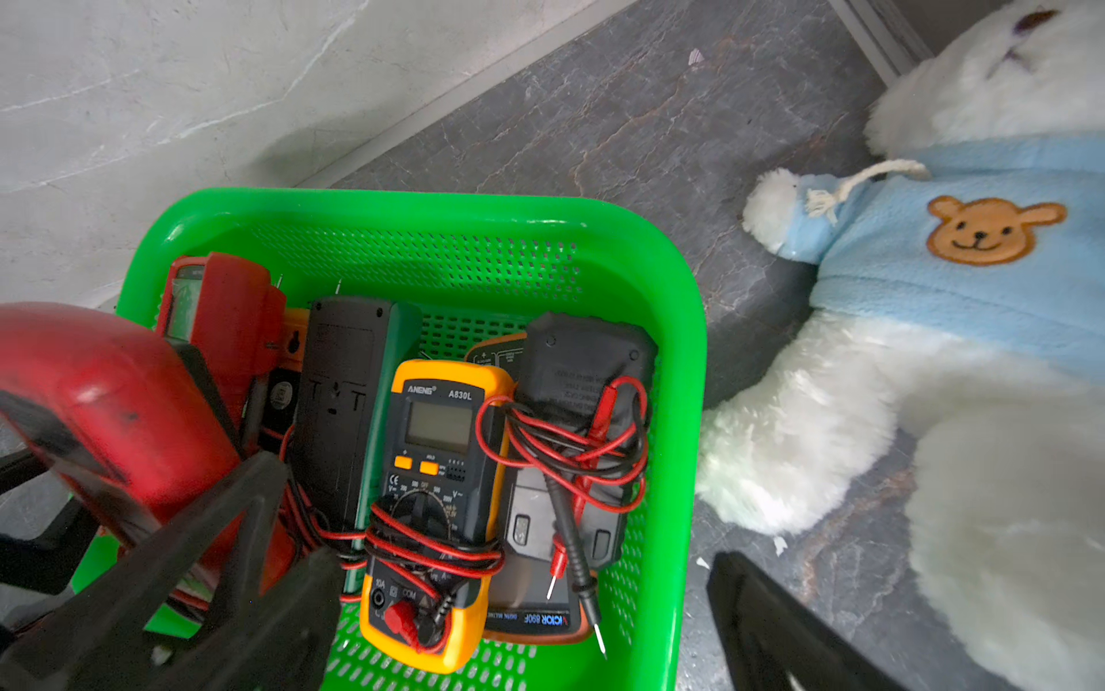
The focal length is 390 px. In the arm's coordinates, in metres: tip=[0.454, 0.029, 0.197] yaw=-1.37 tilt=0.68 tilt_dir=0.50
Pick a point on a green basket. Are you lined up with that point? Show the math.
Green basket: at (492, 260)
Spot straight below the gripper: (578, 501)
Offset right in the image ≈ -0.057 m
Offset up in the image ≈ 0.126 m
Image right, in the arm's axes = (cos(yaw), sin(yaw)) = (cos(-1.37), sin(-1.37)) = (0.199, -0.980)
Image up, in the arm's axes = (-sin(yaw), cos(yaw)) = (0.980, 0.199)
Move = offset right × image right + offset up × image up = -0.057 × (0.199, -0.980) + 0.126 × (0.980, 0.199) = (0.112, 0.081) m
Goal = tip + move = (0.454, 0.029) + (0.112, 0.081) = (0.566, 0.110) m
Distance to move = √(0.112² + 0.081²) = 0.138 m
Lined up (within 0.02 m)? 0.138 ≥ 0.02, so no
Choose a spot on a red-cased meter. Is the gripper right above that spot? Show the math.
Red-cased meter: at (224, 303)
Spot straight below the gripper: (578, 501)
Offset right in the image ≈ -0.220 m
Offset up in the image ≈ 0.099 m
Image right, in the arm's axes = (cos(yaw), sin(yaw)) = (cos(-1.37), sin(-1.37)) = (0.199, -0.980)
Image up, in the arm's axes = (-sin(yaw), cos(yaw)) = (0.980, 0.199)
Move = offset right × image right + offset up × image up = -0.220 × (0.199, -0.980) + 0.099 × (0.980, 0.199) = (0.053, 0.235) m
Goal = tip + move = (0.454, 0.029) + (0.053, 0.235) = (0.507, 0.264) m
Distance to move = √(0.053² + 0.235²) = 0.241 m
Lined up (within 0.02 m)? 0.241 ≥ 0.02, so no
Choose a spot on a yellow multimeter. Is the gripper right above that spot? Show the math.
Yellow multimeter: at (443, 481)
Spot straight below the gripper: (578, 501)
Offset right in the image ≈ -0.069 m
Offset up in the image ≈ 0.005 m
Image right, in the arm's axes = (cos(yaw), sin(yaw)) = (cos(-1.37), sin(-1.37)) = (0.199, -0.980)
Image up, in the arm's axes = (-sin(yaw), cos(yaw)) = (0.980, 0.199)
Move = offset right × image right + offset up × image up = -0.069 × (0.199, -0.980) + 0.005 × (0.980, 0.199) = (-0.009, 0.069) m
Goal = tip + move = (0.454, 0.029) + (-0.009, 0.069) = (0.445, 0.098) m
Distance to move = √((-0.009)² + 0.069²) = 0.070 m
Lined up (within 0.02 m)? 0.070 ≥ 0.02, so no
